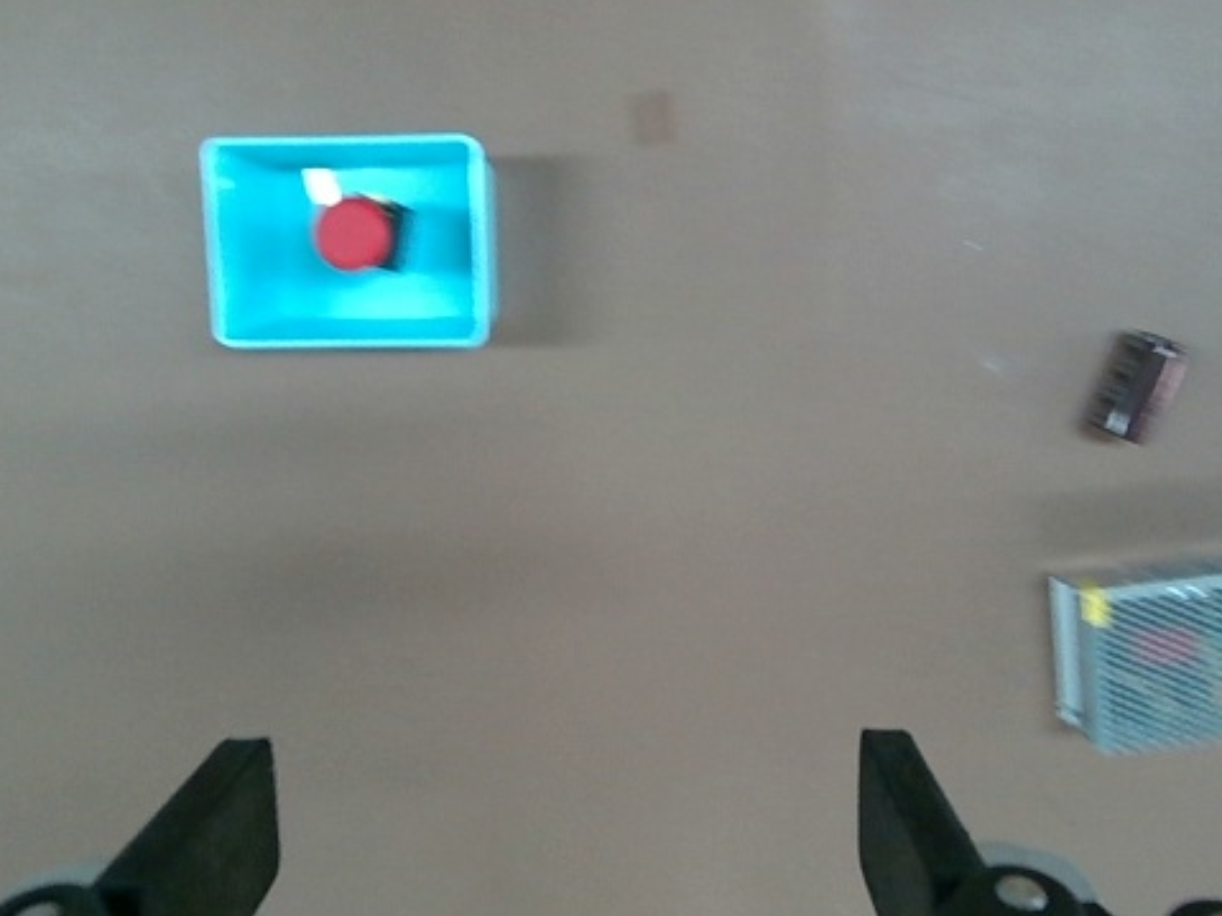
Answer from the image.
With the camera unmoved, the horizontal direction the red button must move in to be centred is right.
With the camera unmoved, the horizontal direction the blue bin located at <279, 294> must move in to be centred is right.
